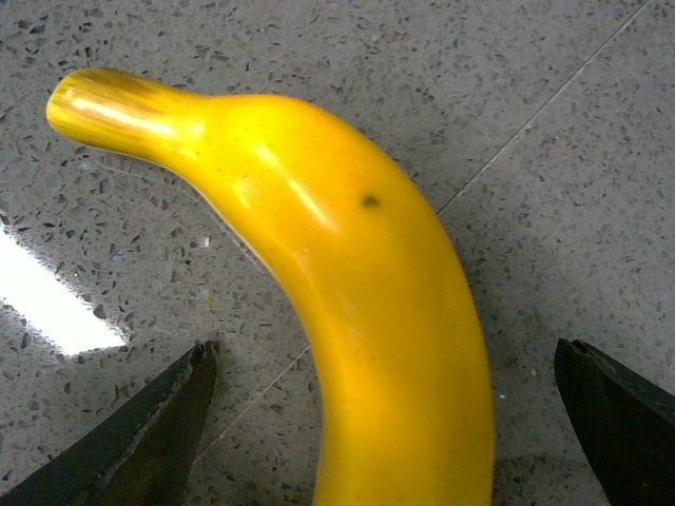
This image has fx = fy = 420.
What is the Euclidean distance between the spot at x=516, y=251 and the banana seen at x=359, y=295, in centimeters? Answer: Somewhere around 6.9 centimeters.
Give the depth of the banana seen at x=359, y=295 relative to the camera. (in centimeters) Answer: Close to 7.3 centimeters.
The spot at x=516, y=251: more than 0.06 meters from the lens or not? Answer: yes
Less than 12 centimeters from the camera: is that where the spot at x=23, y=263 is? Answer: yes
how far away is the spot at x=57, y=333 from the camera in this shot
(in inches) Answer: The spot at x=57, y=333 sits about 3.7 inches away.
